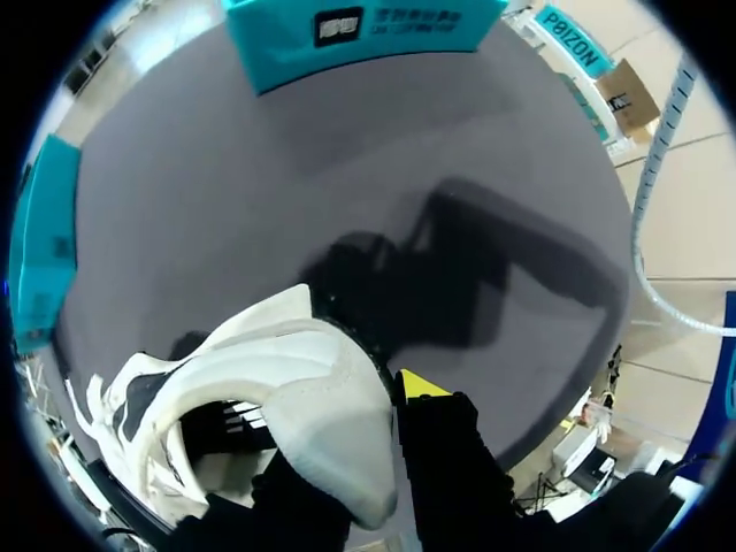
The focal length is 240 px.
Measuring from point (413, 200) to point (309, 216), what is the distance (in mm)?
103

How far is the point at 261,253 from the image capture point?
0.20 metres

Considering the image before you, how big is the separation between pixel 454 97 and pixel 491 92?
8.2 centimetres

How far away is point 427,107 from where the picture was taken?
23.5 cm

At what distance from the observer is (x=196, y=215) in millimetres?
189

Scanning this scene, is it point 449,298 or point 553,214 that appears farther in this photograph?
point 553,214

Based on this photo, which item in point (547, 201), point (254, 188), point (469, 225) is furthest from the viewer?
point (547, 201)

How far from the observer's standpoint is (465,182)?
24.4 centimetres

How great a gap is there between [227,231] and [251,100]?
16.8 cm

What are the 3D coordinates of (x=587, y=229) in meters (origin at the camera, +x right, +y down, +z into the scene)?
(0.341, -0.089, 0.292)

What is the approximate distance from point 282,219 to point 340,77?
197 mm

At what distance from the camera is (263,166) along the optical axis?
0.20 m

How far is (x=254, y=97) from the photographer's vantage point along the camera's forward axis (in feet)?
0.64

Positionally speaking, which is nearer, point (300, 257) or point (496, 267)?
point (300, 257)

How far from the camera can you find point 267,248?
0.676 feet

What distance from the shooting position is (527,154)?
0.27m

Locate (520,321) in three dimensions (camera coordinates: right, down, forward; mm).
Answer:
(166, 47, 259)

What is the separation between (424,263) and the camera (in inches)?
9.24

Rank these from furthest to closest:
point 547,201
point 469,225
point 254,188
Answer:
point 547,201, point 469,225, point 254,188

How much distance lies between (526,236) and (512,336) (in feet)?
0.41

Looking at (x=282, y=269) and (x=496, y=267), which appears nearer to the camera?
(x=282, y=269)

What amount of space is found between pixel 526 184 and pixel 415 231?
0.18 meters

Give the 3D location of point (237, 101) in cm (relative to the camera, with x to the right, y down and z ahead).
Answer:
(-17.7, -22.0, 19.1)
